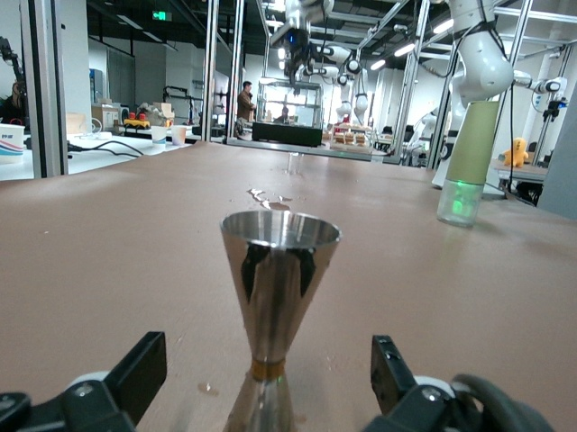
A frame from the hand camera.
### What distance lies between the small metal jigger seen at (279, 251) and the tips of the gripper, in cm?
Around 5.7 cm, I'd say.

